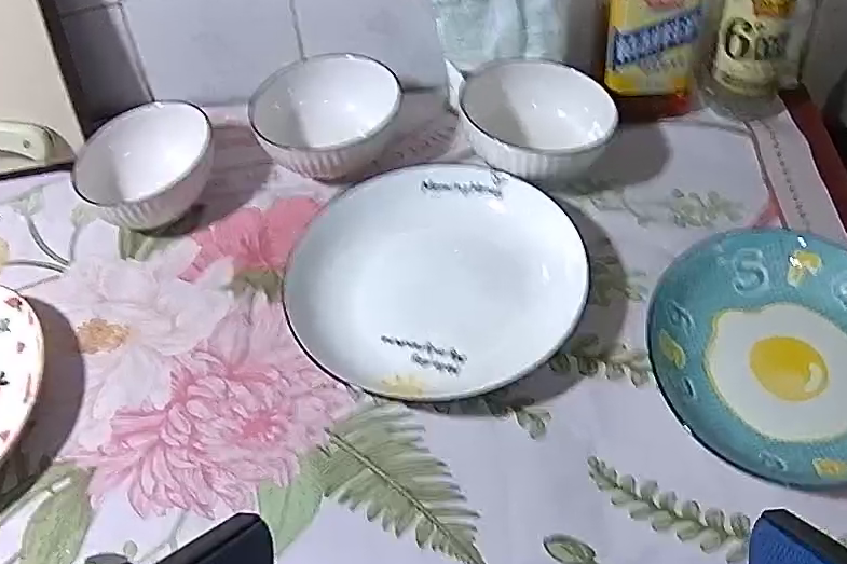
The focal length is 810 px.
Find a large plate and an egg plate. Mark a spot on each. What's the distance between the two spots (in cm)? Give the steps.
Large plate: pixel (437, 278), depth ≈ 56.1 cm
Egg plate: pixel (791, 359), depth ≈ 51.4 cm
Offset in the image plane ≈ 24.5 cm
Depth offset = 56.1 − 51.4 = 4.7 cm
Total distance = √(offset in the image plane² + depth offset²) = √(24.5² + 4.7²) = 24.9 cm
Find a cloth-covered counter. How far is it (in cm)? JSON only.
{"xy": [410, 523], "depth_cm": 45.9}
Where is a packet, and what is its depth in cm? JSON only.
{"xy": [496, 4], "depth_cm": 59.0}
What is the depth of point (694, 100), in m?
0.662
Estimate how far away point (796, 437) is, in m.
0.481
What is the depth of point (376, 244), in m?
0.571
